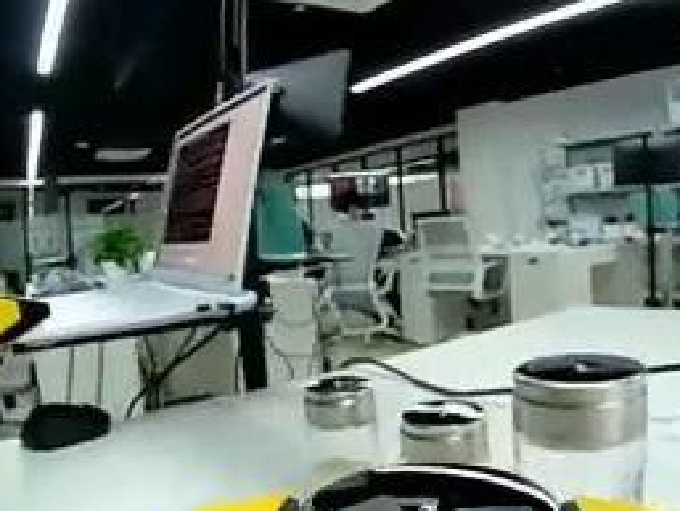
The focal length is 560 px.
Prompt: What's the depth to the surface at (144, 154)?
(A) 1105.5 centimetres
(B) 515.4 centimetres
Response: B

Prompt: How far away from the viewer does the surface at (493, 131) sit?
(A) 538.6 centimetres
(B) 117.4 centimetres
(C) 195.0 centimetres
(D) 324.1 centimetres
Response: A

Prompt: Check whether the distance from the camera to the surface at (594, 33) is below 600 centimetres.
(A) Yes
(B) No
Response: A

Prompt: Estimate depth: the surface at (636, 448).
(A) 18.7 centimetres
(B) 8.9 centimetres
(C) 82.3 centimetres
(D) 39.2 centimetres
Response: A

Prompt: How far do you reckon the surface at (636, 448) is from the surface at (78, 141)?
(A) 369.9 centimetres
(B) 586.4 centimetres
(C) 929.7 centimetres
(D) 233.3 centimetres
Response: B

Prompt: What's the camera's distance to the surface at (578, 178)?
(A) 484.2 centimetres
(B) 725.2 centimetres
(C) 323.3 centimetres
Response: A

